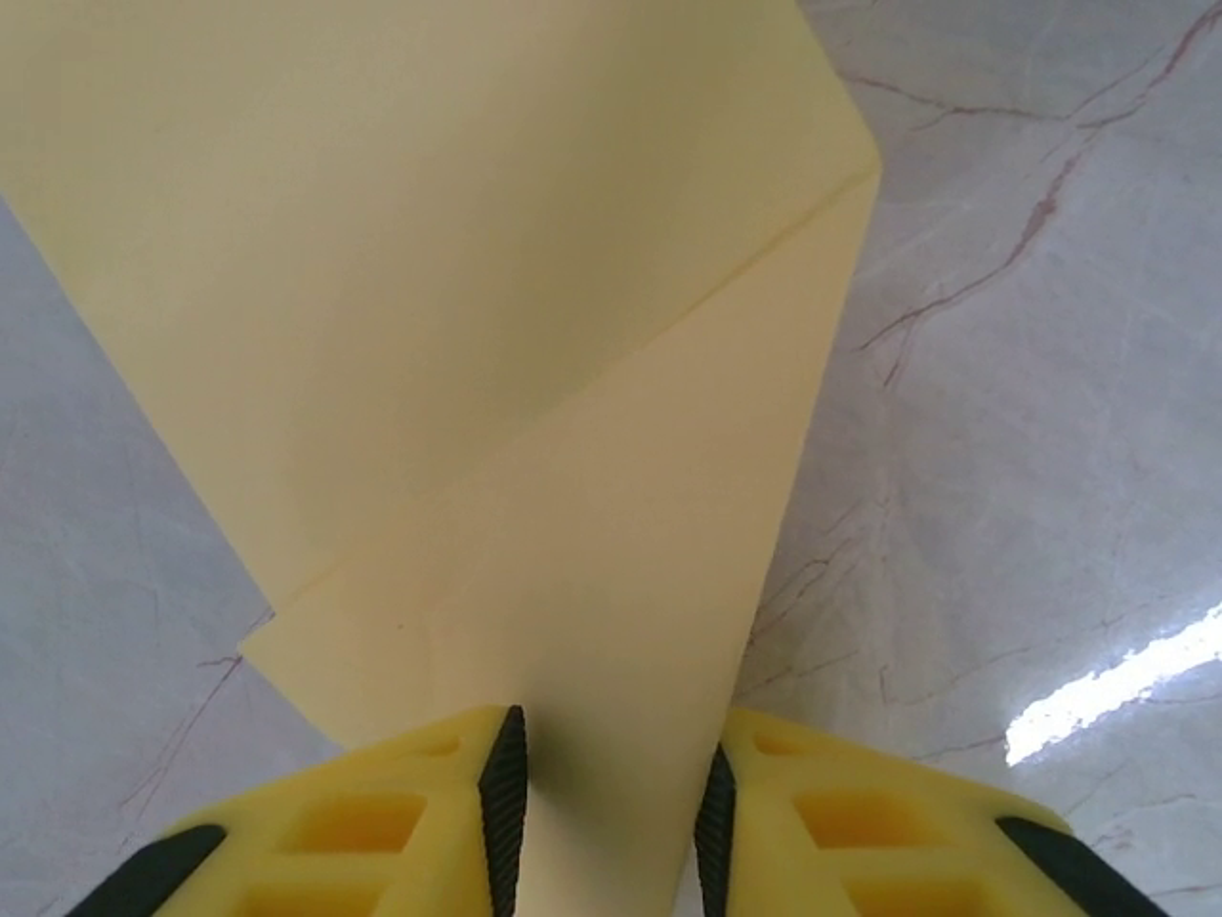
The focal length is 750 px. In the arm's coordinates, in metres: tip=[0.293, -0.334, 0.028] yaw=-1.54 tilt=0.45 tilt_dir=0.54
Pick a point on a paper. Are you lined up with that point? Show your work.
Paper: pixel (464, 287)
Where the gripper would land: (619, 719)
Offset right in the picture: about -0.020 m
Offset up in the picture: about 0.058 m
Picture right, in the arm's axes = (cos(yaw), sin(yaw)) = (cos(-1.54), sin(-1.54)) = (0.031, -1.000)
Picture up, in the arm's axes = (-sin(yaw), cos(yaw)) = (1.000, 0.031)
Move = offset right * picture right + offset up * picture up = -0.020 * (0.031, -1.000) + 0.058 * (1.000, 0.031) = (0.057, 0.022) m
Goal = tip + move = (0.293, -0.334) + (0.057, 0.022) = (0.350, -0.312) m
Distance to move = sqrt(0.057^2 + 0.022^2) = 0.061 m
Lined up (within 0.02 m)? 0.061 >= 0.02, so no
